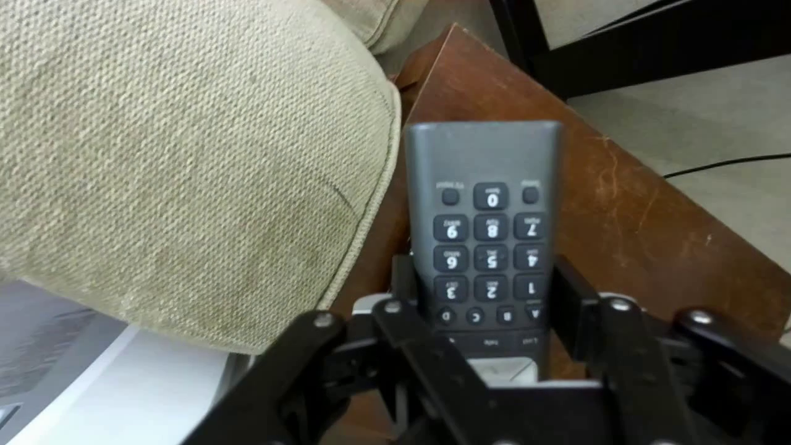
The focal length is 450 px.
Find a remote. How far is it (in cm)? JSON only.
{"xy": [482, 164], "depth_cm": 14.3}
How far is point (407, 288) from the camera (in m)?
0.139
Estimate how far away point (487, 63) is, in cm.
44.0
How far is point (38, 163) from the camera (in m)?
0.220
